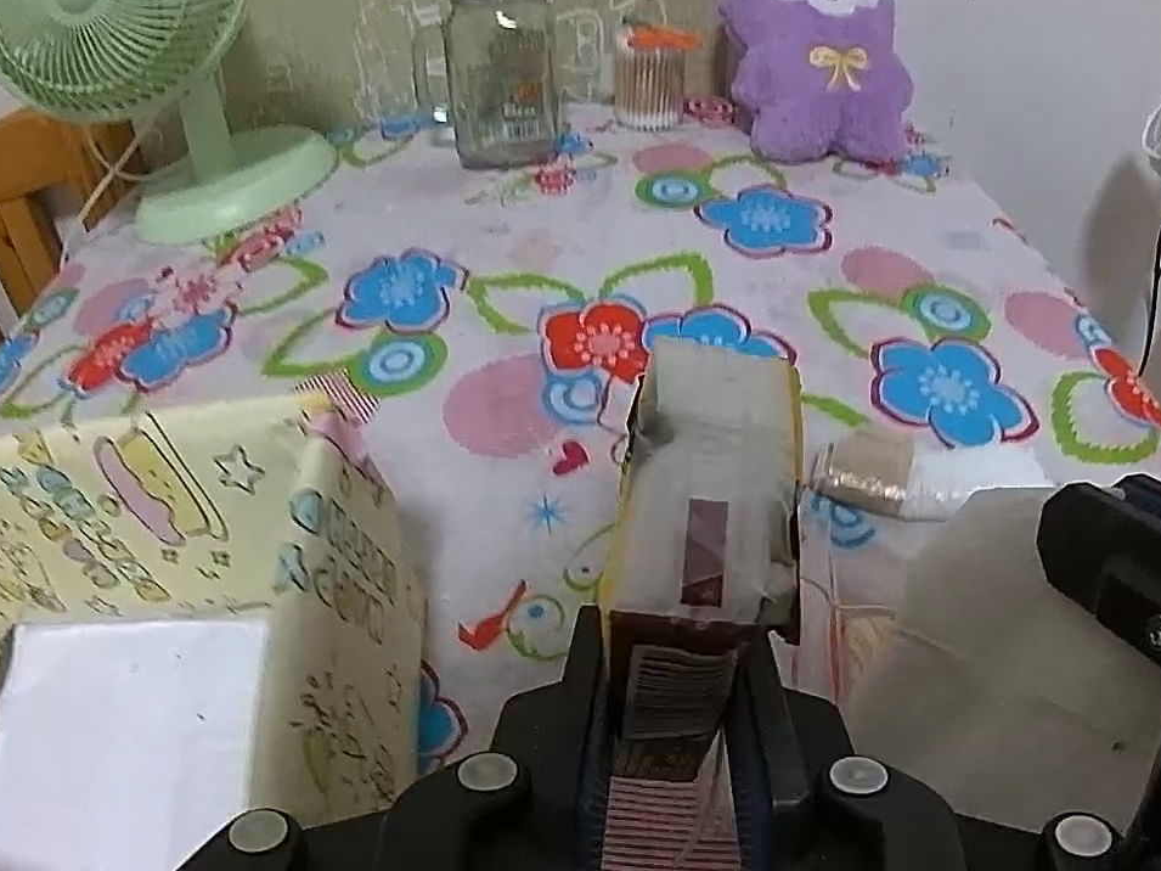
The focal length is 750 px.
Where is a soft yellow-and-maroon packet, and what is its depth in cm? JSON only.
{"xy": [709, 511], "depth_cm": 9.4}
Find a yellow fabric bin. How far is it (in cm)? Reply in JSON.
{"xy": [165, 511], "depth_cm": 18.3}
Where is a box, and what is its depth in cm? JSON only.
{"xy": [80, 561], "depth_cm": 18.9}
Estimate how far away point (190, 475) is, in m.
0.177
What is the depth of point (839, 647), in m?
0.214
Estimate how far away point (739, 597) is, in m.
0.087
